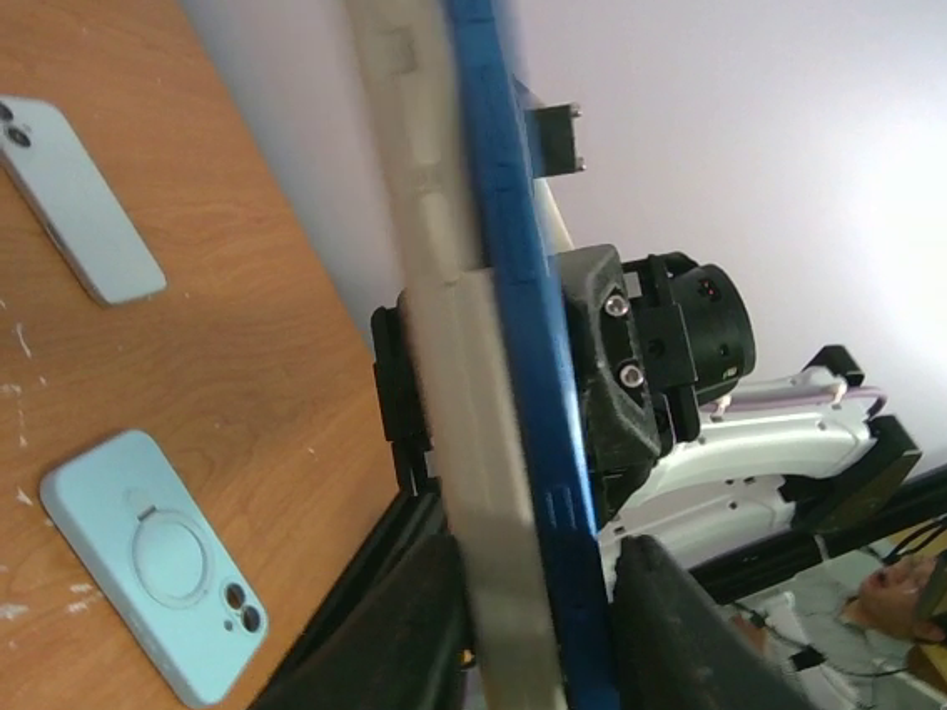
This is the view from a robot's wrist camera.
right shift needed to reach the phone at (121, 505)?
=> no
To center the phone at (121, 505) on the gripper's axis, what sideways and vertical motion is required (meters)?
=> 0.223 meters left / 0.157 meters down
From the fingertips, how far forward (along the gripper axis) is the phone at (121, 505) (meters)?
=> about 0.204 meters
